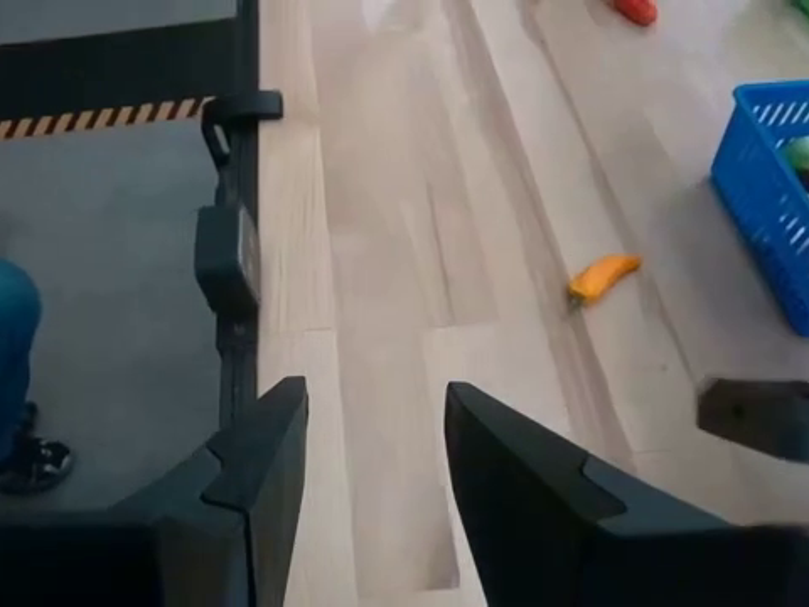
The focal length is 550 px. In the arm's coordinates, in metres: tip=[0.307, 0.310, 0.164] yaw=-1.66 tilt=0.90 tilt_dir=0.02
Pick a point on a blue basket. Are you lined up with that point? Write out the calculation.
Blue basket: at (786, 110)
Where the gripper would land if lowered vertically: (400, 532)
Error right in the picture ~ 0.245 m
Error up in the picture ~ 0.231 m
Picture right, in the arm's axes = (cos(yaw), sin(yaw)) = (cos(-1.66), sin(-1.66)) = (-0.089, -0.996)
Picture up, in the arm's axes = (-sin(yaw), cos(yaw)) = (0.996, -0.089)
Move = error right * picture right + error up * picture up = 0.245 * (-0.089, -0.996) + 0.231 * (0.996, -0.089) = (0.208, -0.265) m
New position = tip + move = (0.307, 0.310) + (0.208, -0.265) = (0.515, 0.045) m
Distance to move = sqrt(0.208**2 + (-0.265)**2) = 0.337 m
Lined up (within 0.02 m)? 0.337 >= 0.02, so no
